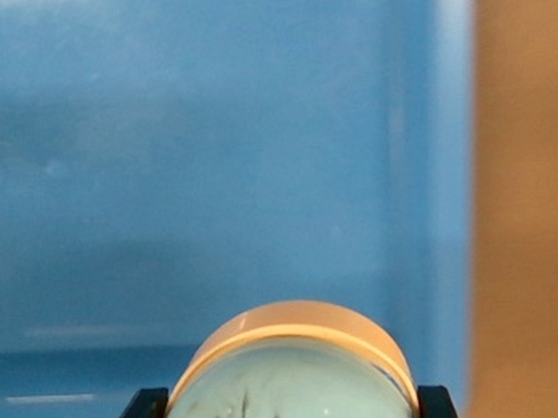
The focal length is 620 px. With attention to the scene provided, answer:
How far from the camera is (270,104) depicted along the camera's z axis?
253 millimetres

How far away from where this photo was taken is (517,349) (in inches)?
11.09

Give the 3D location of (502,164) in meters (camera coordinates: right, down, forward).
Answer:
(0.096, -0.019, 0.258)

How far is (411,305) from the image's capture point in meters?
0.260

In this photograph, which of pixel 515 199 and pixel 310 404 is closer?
pixel 310 404

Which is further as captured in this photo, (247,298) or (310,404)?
(247,298)

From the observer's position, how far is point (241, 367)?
0.133 metres

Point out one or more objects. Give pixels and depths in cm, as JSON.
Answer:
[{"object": "blue bell", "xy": [289, 415], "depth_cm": 12.3}]

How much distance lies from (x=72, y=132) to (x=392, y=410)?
0.186 meters

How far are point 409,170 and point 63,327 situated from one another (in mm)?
168

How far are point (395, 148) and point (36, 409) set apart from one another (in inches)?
7.84

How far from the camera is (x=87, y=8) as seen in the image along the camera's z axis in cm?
24.7

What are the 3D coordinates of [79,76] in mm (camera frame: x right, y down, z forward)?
(-80, -54, 255)

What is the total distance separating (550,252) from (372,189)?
0.086m

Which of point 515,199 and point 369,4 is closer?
point 369,4

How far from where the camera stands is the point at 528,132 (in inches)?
9.96

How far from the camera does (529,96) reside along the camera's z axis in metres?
0.249

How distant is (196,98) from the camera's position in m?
0.254
